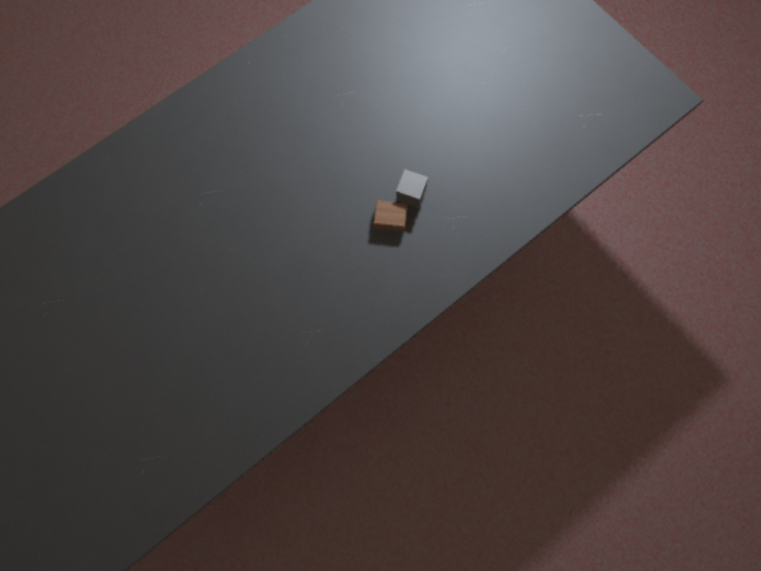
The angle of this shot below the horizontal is 79 deg.
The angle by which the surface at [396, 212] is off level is 0 deg.
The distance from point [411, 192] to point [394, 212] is 4 centimetres.
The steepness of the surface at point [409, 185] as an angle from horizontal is 0 deg.
